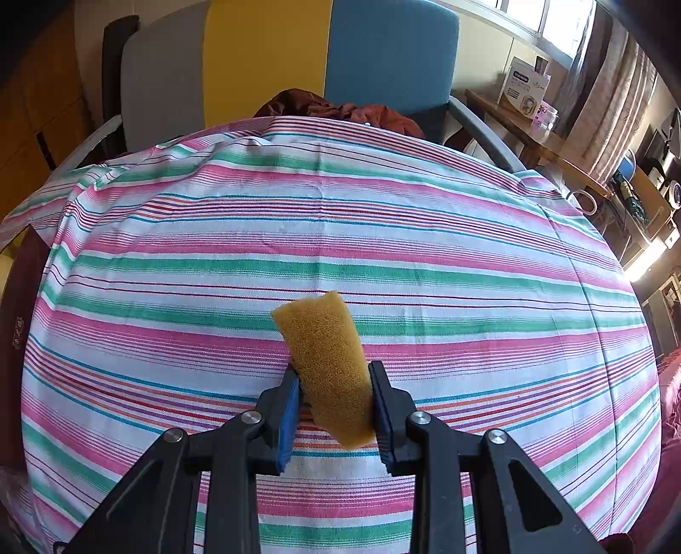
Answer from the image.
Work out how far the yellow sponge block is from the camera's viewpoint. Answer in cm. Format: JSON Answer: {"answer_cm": 11}
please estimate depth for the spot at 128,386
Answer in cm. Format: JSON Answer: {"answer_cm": 13}
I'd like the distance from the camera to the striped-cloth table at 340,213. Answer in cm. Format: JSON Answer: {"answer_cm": 23}
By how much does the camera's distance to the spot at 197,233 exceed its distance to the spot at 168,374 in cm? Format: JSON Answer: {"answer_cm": 6}
